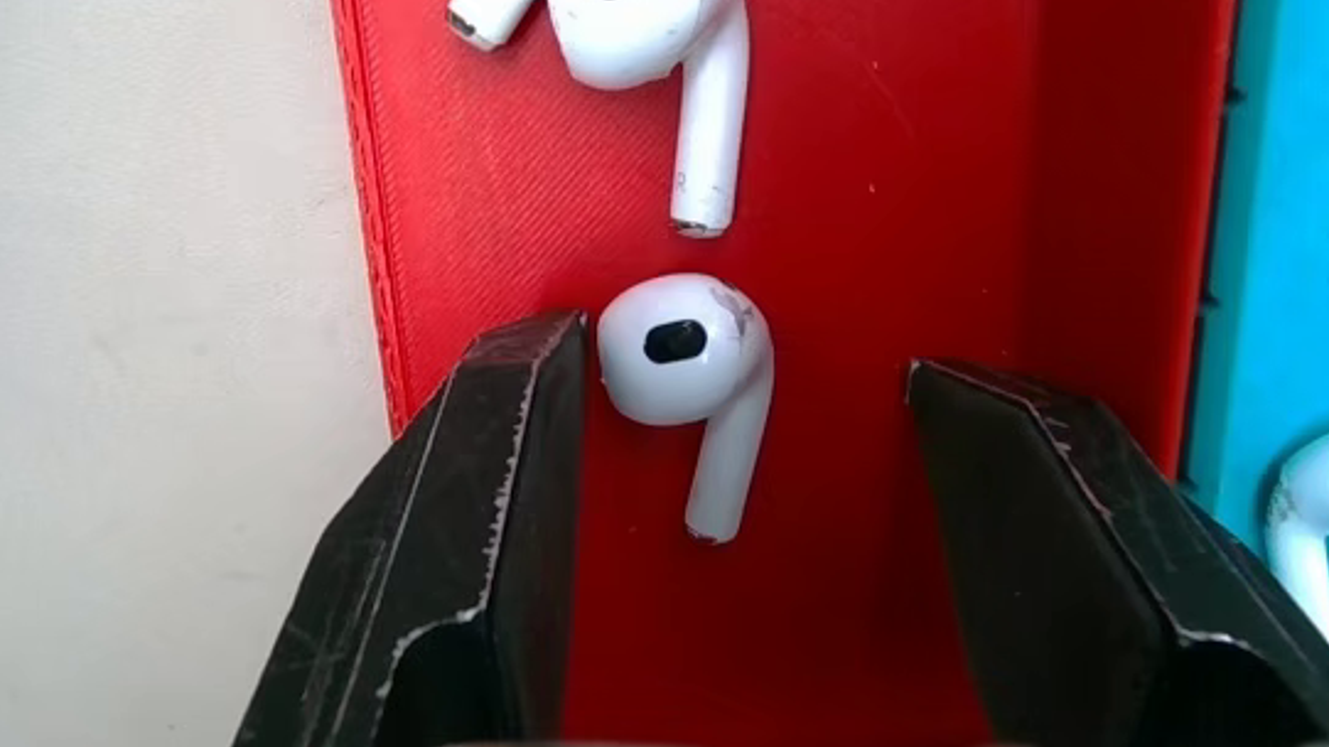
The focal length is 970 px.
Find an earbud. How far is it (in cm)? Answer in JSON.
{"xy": [684, 342], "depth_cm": 9.6}
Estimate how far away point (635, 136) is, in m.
0.101
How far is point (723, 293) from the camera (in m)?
0.100
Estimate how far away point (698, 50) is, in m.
0.095
